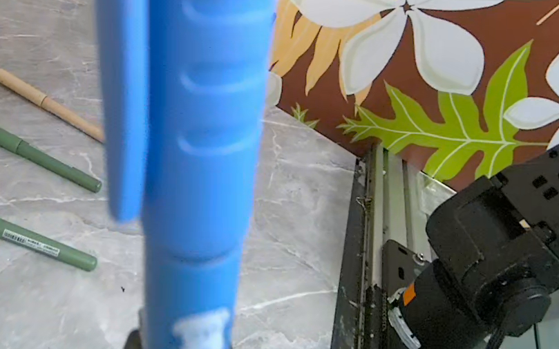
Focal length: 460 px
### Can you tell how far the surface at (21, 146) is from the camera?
Approximately 0.375 metres.

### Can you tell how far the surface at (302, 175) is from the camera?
Approximately 0.587 metres.

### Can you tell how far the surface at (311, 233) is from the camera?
Approximately 0.518 metres.

